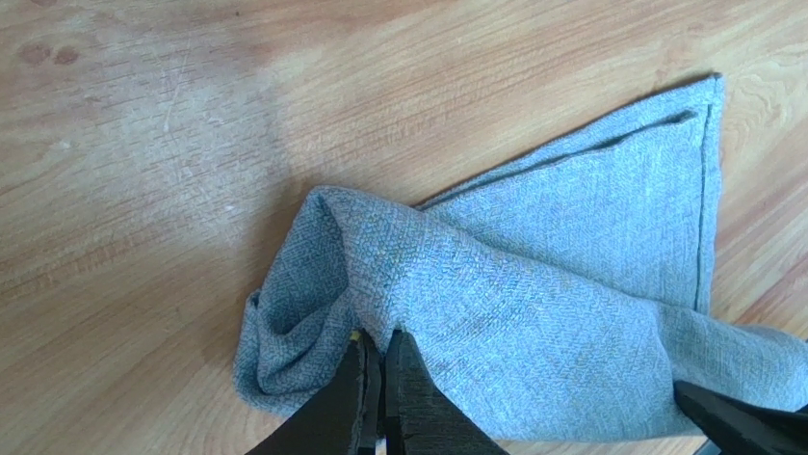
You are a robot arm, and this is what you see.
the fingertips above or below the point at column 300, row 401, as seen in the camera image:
above
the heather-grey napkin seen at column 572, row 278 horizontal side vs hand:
right
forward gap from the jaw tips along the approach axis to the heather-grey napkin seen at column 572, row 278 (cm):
4.7
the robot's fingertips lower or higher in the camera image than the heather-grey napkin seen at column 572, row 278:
lower
